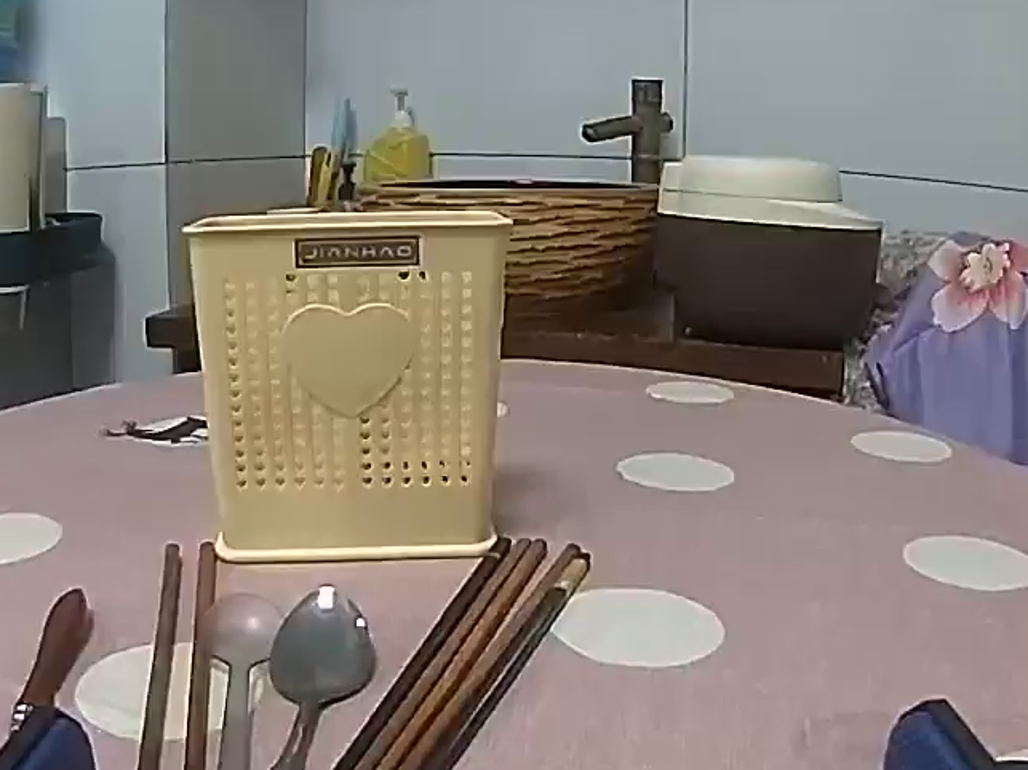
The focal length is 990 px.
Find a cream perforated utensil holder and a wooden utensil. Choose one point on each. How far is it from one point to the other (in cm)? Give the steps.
Cream perforated utensil holder: at (346, 328), depth ≈ 41.8 cm
Wooden utensil: at (168, 595), depth ≈ 40.6 cm
Difference across the image ≈ 13.9 cm
Depth difference = 41.8 - 40.6 = 1.2 cm
Total distance = √(difference across the image² + depth difference²) = √(13.9² + 1.2²) = 14.0 cm
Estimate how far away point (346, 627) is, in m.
0.351
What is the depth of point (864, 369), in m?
0.936
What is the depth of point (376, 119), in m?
1.459
